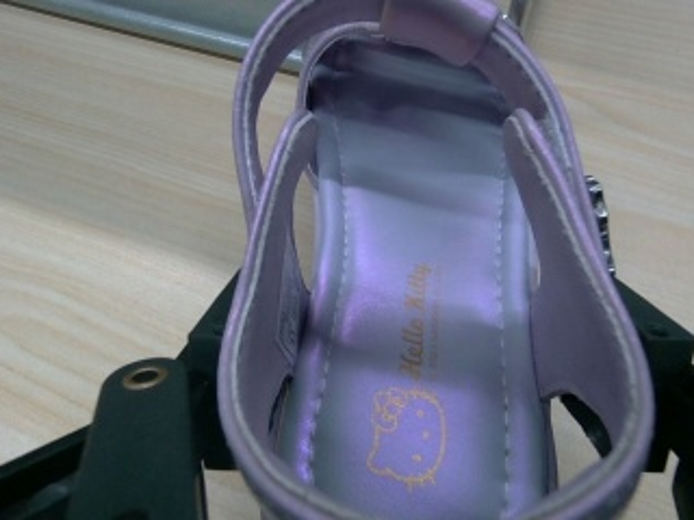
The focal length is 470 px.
Find the distance between pixel (176, 178) and the camera. Reply in plain English. Answer: It's 19.3 cm away.
Need the camera-distance difference: pixel (230, 228) minus pixel (467, 343). Reply in plain English. Answer: 9.2 cm behind.
Give the 3D distance separating pixel (649, 267) and pixel (467, 343). Reply in plain English. Answer: Just about 12.0 cm.
Let me know whether pixel (662, 187) is farther from the camera than 10 cm. Reply YES or NO. Answer: YES
How far off is pixel (191, 315) from pixel (662, 187)? Reply in plain English. Answer: Looks like 19.1 cm.
which one closer to camera, pixel (191, 315) or pixel (682, 44)? Reply in plain English. Answer: That's pixel (191, 315).
does pixel (649, 267) exceed 10 cm in distance from the camera
Reply YES or NO. Answer: YES
So how far is pixel (682, 44) from pixel (230, 228)? Reply in plain English. Answer: They're about 25.8 cm apart.
